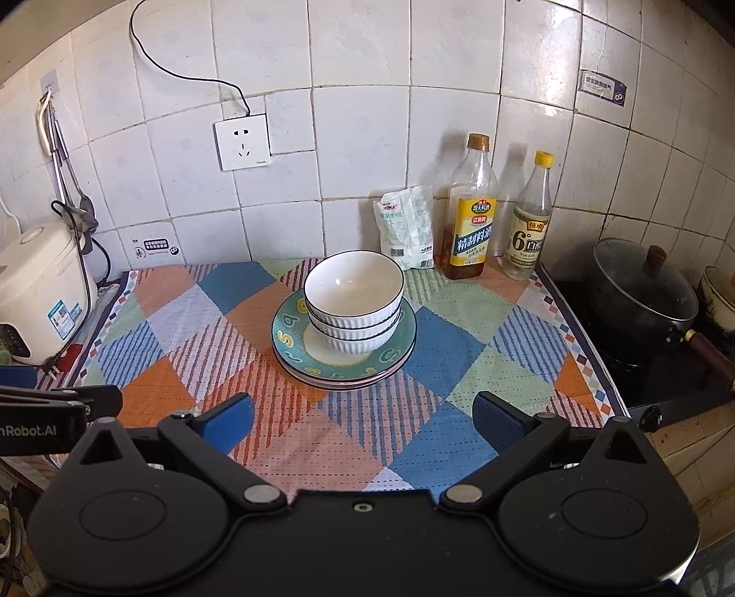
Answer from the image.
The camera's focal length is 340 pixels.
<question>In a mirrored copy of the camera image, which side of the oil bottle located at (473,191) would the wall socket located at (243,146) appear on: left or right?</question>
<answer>right</answer>
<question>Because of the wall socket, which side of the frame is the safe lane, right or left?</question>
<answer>right</answer>
